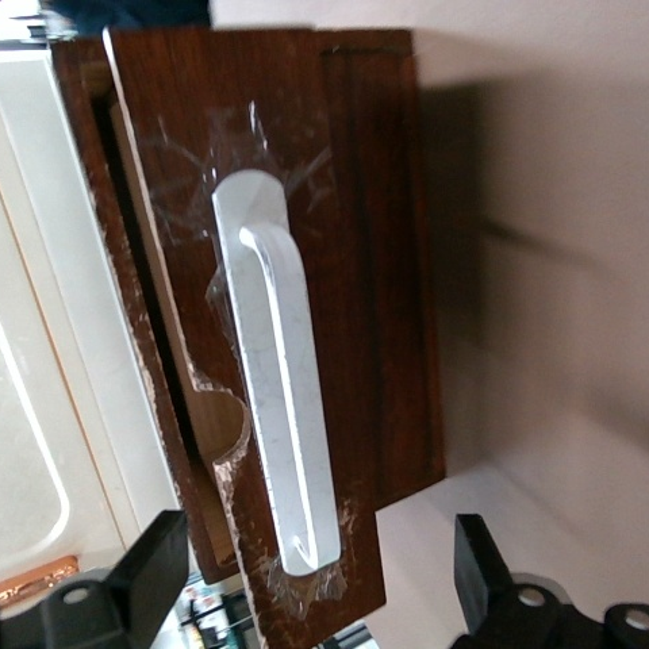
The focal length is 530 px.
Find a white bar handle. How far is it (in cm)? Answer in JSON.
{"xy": [276, 399], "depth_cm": 23.9}
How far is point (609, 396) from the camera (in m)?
0.268
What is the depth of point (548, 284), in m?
0.285
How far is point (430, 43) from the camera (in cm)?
31.6
